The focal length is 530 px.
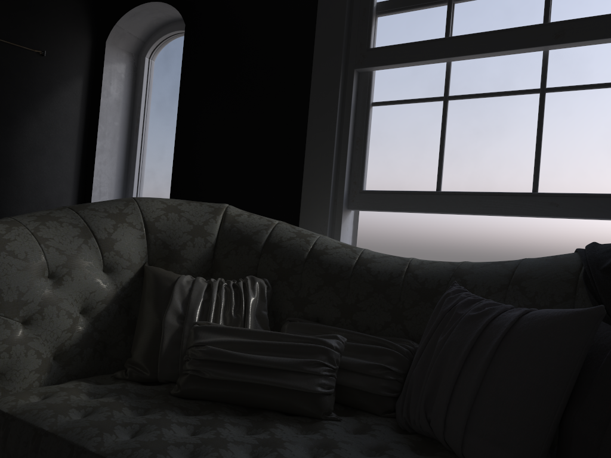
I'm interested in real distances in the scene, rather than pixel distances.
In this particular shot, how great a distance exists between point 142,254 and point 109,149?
2241 mm

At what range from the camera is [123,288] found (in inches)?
81.1

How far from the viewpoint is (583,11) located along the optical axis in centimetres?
219

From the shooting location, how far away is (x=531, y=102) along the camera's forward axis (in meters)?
2.33

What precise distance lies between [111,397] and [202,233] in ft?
2.68

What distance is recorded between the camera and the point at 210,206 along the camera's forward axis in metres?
2.37

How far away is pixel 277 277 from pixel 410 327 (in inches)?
23.0

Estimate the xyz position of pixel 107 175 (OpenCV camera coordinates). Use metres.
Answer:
(-1.53, -0.49, 4.07)

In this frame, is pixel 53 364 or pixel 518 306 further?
pixel 53 364

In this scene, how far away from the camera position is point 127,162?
422 cm

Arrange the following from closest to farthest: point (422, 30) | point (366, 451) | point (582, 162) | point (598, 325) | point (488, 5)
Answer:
point (598, 325)
point (366, 451)
point (582, 162)
point (488, 5)
point (422, 30)

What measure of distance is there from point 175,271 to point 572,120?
178cm

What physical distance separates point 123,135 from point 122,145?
86 mm

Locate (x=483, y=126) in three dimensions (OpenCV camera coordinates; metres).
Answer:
(0.82, -0.52, 2.43)

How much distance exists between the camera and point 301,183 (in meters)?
2.98

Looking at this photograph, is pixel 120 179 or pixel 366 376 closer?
pixel 366 376

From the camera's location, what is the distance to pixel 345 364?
1.73 metres

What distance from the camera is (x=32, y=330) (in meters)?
1.77

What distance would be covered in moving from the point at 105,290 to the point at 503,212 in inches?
66.7

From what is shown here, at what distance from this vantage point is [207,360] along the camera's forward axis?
168cm

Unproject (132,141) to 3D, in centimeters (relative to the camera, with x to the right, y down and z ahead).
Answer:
(-138, -78, 422)

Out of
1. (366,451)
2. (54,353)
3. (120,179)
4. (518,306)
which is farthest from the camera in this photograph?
(120,179)

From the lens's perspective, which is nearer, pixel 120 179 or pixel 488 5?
pixel 488 5
